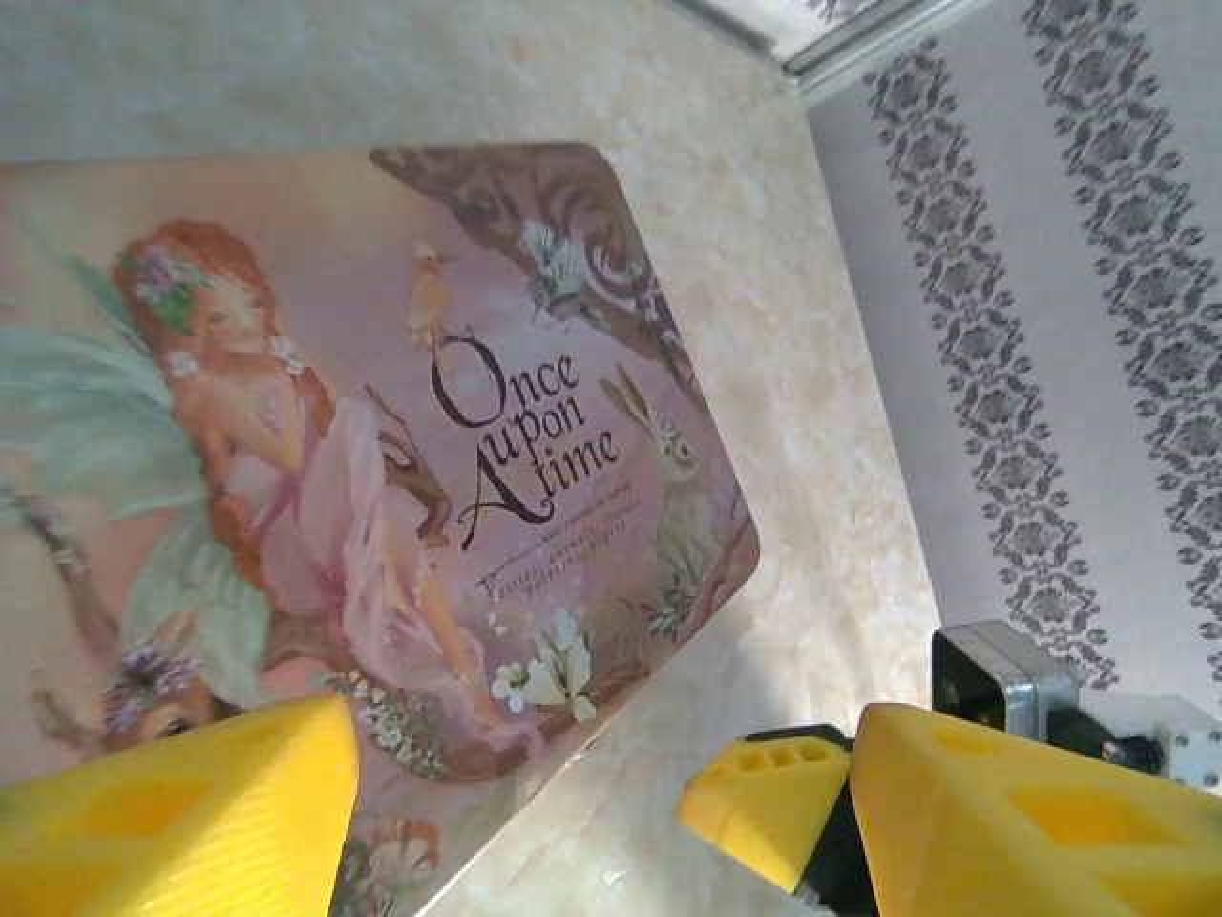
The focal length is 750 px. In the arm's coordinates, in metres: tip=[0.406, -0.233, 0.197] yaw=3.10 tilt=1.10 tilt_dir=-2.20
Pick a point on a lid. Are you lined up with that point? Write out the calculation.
Lid: at (344, 440)
Spot straight below the gripper: (267, 743)
Offset right in the image ~ 0.006 m
Offset up in the image ~ 0.069 m
Image right, in the arm's axes = (cos(yaw), sin(yaw)) = (cos(3.10), sin(3.10)) = (-0.999, 0.042)
Image up, in the arm's axes = (-sin(yaw), cos(yaw)) = (-0.042, -0.999)
Move = offset right * image right + offset up * image up = 0.006 * (-0.999, 0.042) + 0.069 * (-0.042, -0.999) = (-0.009, -0.069) m
Goal = tip + move = (0.406, -0.233) + (-0.009, -0.069) = (0.397, -0.302) m
Distance to move = sqrt((-0.009)**2 + (-0.069)**2) = 0.070 m
Lined up (within 0.02 m)? 0.070 >= 0.02, so no
